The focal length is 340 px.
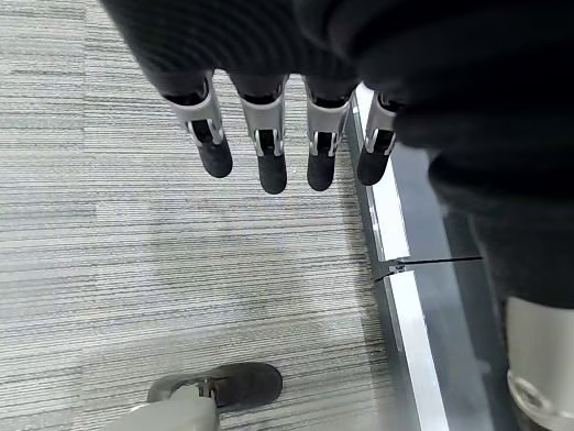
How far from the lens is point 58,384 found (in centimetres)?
46.6

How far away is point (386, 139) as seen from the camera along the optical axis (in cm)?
15.6

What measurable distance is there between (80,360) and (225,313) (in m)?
0.202

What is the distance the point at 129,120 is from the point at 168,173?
109 millimetres

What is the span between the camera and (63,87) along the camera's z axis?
1.957 ft

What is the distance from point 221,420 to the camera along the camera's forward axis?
479 millimetres

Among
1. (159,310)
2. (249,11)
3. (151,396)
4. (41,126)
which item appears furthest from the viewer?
(41,126)

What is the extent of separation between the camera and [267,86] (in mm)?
122

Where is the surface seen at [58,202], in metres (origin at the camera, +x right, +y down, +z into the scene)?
(-0.337, -0.016, 0.540)

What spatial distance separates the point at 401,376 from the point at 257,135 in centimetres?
40.2

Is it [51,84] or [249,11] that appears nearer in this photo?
[249,11]

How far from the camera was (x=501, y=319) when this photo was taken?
0.069 meters

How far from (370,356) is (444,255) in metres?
0.217

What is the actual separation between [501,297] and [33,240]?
0.607 meters

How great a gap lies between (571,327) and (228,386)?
0.475 metres

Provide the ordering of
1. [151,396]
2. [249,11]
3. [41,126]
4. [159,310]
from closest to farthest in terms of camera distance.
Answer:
[249,11]
[151,396]
[159,310]
[41,126]

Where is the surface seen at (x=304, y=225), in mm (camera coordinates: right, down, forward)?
(31, 19, 603)

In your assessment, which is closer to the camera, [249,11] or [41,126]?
[249,11]

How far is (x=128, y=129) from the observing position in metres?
0.596

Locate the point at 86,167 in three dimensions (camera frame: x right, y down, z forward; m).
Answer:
(-0.307, -0.071, 0.563)

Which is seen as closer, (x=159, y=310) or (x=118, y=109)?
(x=159, y=310)

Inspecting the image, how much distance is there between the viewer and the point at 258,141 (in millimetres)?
166

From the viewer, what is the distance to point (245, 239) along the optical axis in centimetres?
57.4
